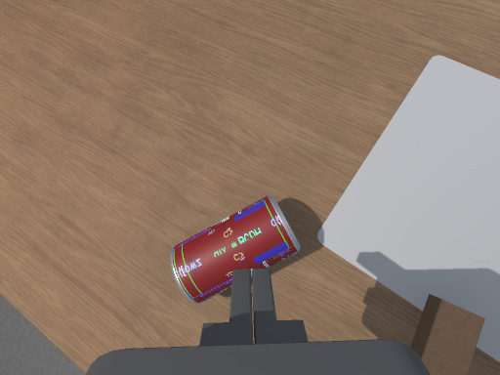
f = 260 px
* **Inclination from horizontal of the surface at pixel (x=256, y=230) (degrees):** 5
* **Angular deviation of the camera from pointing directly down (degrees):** 15
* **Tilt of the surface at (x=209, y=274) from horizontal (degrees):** 23
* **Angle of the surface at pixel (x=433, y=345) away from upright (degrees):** 89
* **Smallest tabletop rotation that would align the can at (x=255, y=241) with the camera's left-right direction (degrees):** 27
